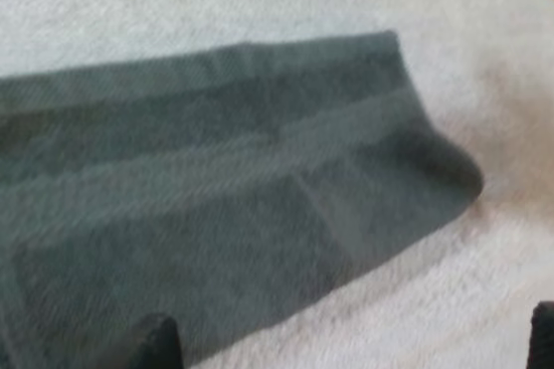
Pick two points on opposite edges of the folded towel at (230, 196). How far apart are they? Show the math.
Real span ≈ 14.1 cm
Endpoints: (210, 52), (249, 333)
Apparent span = √((249 - 210)² + (333 - 52)²) = 284 px
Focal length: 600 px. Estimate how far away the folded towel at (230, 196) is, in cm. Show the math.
Distance from the camera = focal length × real span / apparent span = 600 × 14.1 / 284 = 29.8 cm
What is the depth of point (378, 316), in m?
0.337
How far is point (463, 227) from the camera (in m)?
0.404
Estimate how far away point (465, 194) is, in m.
0.414
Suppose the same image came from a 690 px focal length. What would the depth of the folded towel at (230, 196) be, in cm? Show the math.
Distance from the camera = focal length × real span / apparent span = 690 × 14.1 / 284 = 34.3 cm
